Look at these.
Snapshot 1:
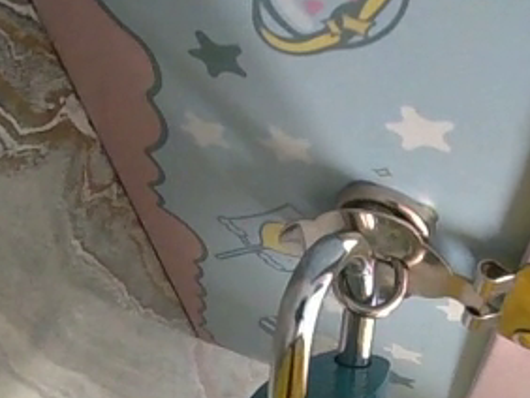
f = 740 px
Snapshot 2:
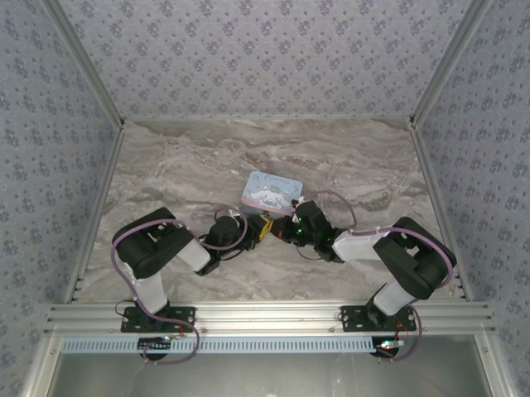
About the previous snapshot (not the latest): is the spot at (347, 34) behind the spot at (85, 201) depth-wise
No.

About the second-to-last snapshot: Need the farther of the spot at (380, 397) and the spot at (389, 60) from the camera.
The spot at (380, 397).

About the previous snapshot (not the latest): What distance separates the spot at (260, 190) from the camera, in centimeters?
9.7 cm.

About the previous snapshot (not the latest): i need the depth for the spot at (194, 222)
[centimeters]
11.6 cm.

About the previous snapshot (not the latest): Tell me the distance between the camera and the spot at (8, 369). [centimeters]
10.2 cm.

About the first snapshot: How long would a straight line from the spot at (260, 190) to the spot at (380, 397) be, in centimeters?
3.0 cm.

